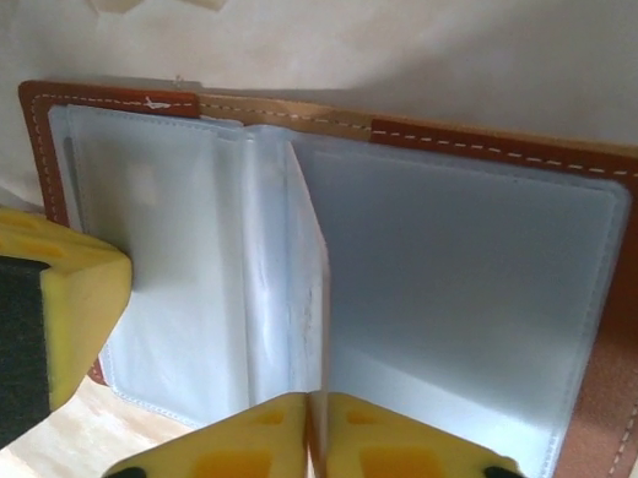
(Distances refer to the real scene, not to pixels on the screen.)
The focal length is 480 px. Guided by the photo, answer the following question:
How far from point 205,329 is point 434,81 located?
9.1cm

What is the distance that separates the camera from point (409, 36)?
0.294ft

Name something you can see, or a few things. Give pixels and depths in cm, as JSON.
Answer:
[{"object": "thin pale leaf", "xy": [304, 289], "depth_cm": 11.0}]

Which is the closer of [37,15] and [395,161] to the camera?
[395,161]

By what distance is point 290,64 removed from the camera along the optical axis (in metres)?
0.101

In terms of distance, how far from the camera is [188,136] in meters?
0.114

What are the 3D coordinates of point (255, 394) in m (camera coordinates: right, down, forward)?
(-0.018, 0.045, 0.139)

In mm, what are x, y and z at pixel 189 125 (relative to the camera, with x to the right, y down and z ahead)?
(-30, -27, 113)

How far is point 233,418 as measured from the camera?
0.258ft

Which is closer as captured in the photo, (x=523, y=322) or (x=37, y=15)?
(x=523, y=322)

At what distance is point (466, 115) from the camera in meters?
0.092

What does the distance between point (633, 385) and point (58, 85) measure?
15.3cm

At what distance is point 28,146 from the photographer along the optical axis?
14.3cm

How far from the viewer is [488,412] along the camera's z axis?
11.3 cm

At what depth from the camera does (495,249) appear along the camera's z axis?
0.320 ft

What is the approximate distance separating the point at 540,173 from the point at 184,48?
81mm

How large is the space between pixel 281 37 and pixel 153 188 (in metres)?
0.052

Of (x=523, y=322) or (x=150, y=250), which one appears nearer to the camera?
(x=523, y=322)
